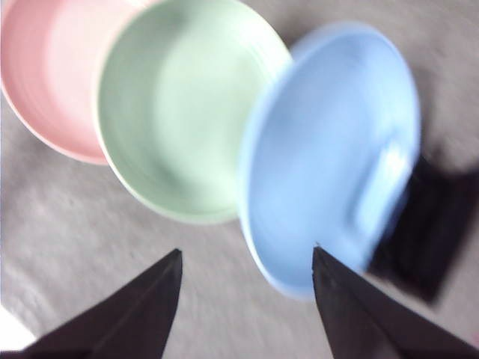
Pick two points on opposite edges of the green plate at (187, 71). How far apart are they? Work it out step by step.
Physical size ≈ 13.0 cm
Edges: (101, 72), (245, 123)
Size in the image = √((245 - 101)² + (123 - 72)²) = 153 px
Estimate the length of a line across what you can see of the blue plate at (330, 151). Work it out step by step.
Physical size ≈ 18.7 cm
Edges: (269, 281), (382, 35)
Size in the image = √((382 - 269)² + (281 - 35)²) = 271 px
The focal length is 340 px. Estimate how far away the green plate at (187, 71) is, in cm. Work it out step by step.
Depth = focal length × physical size / size in the image = 340 × 13.0 / 153 = 28.9 cm
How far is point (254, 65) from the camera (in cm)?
30.5
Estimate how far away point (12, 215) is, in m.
0.443
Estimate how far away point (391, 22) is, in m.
0.376
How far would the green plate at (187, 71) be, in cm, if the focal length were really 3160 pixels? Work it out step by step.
Depth = focal length × physical size / size in the image = 3160 × 13.0 / 153 = 268.5 cm
